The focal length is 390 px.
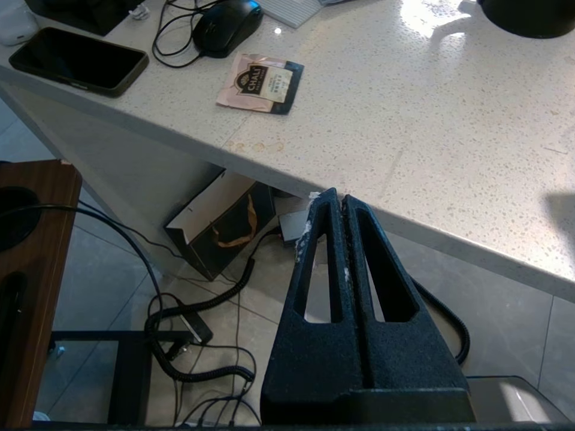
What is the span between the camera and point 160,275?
4.174 feet

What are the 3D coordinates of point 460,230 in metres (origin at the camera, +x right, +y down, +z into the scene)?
(0.171, 0.015, 0.376)

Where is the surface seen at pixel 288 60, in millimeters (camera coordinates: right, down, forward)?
(2, -202, 510)

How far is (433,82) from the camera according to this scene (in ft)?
1.575

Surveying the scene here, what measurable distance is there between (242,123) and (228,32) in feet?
0.487

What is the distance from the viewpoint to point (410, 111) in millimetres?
458

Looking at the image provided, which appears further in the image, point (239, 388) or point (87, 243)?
point (87, 243)

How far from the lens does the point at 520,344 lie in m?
1.068

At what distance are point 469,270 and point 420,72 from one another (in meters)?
0.882

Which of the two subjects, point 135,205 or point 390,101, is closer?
point 390,101

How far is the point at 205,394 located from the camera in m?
1.087

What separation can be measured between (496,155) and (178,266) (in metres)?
1.037

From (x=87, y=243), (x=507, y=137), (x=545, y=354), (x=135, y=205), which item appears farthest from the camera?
(x=87, y=243)

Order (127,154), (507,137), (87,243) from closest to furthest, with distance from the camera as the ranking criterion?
(507,137) < (127,154) < (87,243)

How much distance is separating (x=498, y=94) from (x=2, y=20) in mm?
667

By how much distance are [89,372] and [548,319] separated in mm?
1346

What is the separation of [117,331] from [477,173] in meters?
1.023

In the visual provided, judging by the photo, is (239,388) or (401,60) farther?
(239,388)

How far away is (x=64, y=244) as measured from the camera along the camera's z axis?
1.499 feet

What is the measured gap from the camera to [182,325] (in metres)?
1.167

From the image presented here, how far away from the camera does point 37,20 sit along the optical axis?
1.834 ft

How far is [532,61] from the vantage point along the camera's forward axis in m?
0.493

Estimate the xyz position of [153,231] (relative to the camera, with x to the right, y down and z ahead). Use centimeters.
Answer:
(-35.6, 4.3, 105.0)
